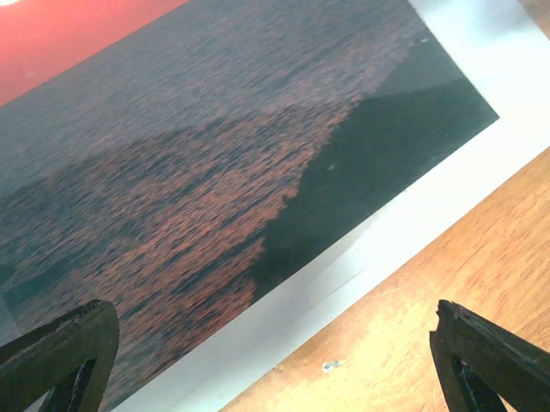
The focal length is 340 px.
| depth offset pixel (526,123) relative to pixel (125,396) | 1.3 inches |
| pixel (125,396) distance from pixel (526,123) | 8.9 inches |
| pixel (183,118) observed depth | 6.0 inches |
